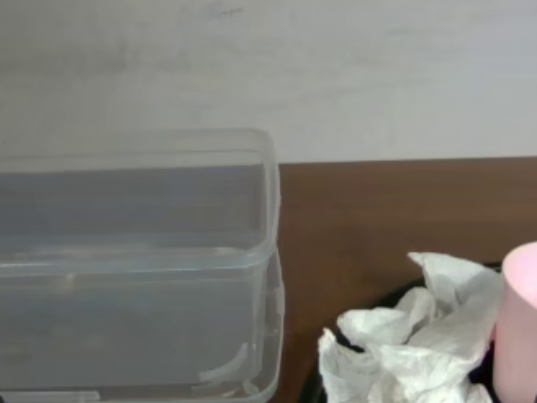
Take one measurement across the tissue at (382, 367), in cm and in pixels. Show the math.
True size ≈ 8.6 cm
Edge pixels: (318, 367), (475, 367)
Size in pixels = 475 − 318 = 157 px
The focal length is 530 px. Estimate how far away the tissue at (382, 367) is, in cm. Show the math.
Distance from the camera = focal length × true size ÷ size in pixels = 530 × 8.6 ÷ 157 = 29.0 cm
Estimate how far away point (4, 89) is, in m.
0.572
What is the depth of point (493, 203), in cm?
53.0
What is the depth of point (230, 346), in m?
0.310
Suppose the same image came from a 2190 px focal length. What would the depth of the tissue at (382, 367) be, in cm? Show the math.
Distance from the camera = focal length × true size ÷ size in pixels = 2190 × 8.6 ÷ 157 = 120.0 cm
